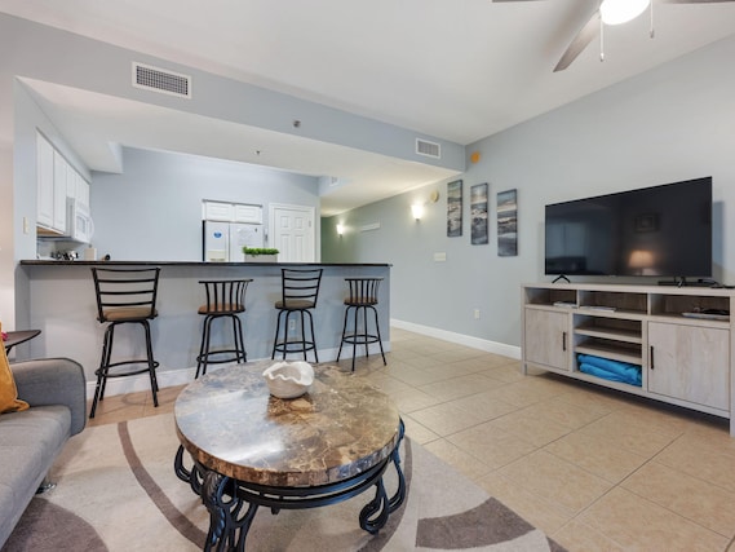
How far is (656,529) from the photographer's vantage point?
134cm

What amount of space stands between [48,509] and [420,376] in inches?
102

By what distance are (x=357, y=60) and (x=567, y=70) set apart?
180 centimetres

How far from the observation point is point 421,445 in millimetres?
2029

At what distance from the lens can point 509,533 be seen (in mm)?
1334

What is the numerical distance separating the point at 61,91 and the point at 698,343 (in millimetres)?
4834

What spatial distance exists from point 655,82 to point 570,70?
2.33 ft

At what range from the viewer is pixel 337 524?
1412 mm

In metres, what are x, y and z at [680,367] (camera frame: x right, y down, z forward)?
(2.15, 0.63, 2.23)

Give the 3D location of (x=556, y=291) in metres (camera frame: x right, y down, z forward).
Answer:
(1.98, 0.16, 3.46)

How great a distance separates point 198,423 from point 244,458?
0.34 metres

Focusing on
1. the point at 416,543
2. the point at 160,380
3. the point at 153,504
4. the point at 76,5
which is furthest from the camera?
the point at 160,380

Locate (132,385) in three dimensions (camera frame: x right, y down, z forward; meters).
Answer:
(-1.98, 0.93, 2.98)

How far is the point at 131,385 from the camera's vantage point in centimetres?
298

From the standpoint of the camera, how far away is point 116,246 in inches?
202

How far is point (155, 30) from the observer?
98.6 inches

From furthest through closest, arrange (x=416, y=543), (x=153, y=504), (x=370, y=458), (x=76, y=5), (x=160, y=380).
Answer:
(x=160, y=380) > (x=76, y=5) > (x=153, y=504) > (x=416, y=543) > (x=370, y=458)

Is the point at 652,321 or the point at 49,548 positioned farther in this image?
the point at 652,321

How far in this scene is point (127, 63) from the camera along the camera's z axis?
8.89ft

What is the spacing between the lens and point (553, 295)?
3.47 m

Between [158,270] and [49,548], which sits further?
[158,270]

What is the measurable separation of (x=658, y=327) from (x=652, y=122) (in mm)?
1768

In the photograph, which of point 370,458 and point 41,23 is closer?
point 370,458
